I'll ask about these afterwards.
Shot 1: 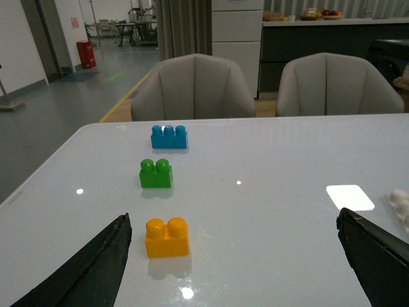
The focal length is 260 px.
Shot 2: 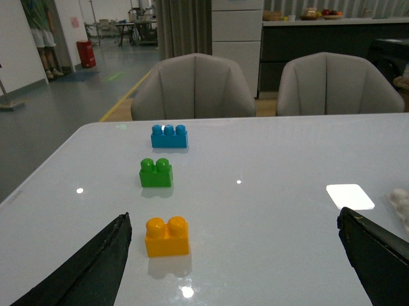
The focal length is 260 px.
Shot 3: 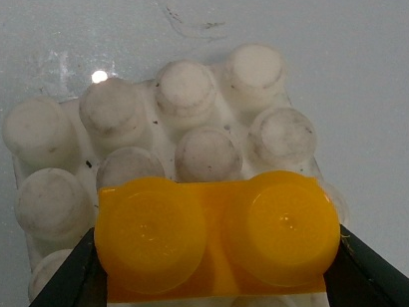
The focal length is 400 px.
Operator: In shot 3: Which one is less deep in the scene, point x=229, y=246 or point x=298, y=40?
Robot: Point x=229, y=246.
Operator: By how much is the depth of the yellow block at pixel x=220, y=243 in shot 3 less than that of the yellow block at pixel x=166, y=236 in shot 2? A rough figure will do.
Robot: 28 centimetres.
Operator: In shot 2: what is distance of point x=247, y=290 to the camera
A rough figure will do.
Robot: ~34 centimetres.
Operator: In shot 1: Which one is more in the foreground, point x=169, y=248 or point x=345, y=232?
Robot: Point x=345, y=232.
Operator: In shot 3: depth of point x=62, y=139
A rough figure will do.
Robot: ~15 centimetres.
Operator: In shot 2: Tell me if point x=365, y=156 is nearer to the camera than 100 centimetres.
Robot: Yes.
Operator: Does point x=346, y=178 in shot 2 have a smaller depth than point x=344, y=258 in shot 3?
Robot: No.
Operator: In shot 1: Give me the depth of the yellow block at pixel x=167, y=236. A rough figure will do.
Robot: ~38 centimetres.
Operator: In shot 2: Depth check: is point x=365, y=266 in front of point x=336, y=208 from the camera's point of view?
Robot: Yes.
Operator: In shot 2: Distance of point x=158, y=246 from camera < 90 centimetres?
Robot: Yes.
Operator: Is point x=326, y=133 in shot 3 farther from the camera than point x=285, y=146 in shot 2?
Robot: No.
